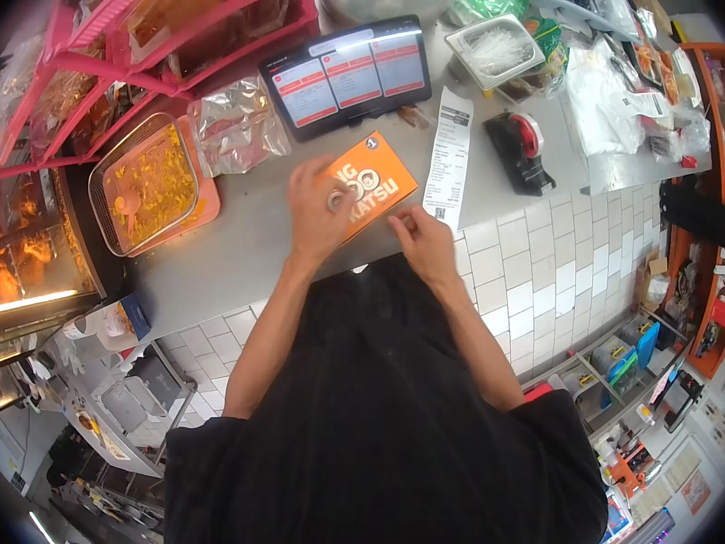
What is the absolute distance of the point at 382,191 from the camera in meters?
0.419

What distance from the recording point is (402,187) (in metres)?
0.418

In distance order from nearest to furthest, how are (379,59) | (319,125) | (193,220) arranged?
(379,59) → (319,125) → (193,220)

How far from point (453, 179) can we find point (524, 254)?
1319mm

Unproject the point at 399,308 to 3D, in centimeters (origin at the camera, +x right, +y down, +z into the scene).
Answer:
(5.7, 5.5, 42.1)

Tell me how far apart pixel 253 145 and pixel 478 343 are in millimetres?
489

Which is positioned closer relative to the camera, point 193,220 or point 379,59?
point 379,59

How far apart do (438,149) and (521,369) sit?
172.9cm

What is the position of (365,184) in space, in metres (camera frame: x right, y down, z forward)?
(0.005, -0.134, 0.413)

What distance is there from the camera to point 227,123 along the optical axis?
40.8 cm

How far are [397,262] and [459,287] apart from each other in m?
0.164

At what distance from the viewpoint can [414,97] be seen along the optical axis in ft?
1.340

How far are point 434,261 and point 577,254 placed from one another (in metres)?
1.745

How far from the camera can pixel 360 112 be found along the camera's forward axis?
0.416m

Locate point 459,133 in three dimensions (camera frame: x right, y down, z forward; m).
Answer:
(0.175, -0.247, 0.434)

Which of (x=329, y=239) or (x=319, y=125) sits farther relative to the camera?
(x=319, y=125)

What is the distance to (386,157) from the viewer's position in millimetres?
400

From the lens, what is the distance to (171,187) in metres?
0.437

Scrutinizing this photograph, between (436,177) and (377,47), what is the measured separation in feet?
0.817

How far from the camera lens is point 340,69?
13.38 inches

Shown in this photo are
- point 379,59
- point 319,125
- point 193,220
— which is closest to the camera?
point 379,59

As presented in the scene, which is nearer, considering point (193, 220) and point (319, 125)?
point (319, 125)

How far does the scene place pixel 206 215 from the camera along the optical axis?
46.8 cm
